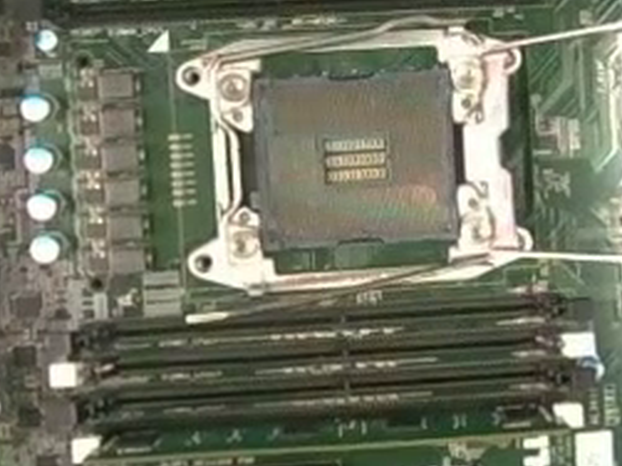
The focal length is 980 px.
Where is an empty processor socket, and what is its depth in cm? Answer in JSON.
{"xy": [353, 159], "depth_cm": 29.2}
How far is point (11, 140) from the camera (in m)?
0.288
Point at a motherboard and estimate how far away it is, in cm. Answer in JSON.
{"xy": [353, 214], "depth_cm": 29.2}
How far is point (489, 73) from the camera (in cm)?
29.0
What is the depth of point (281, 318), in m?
0.287
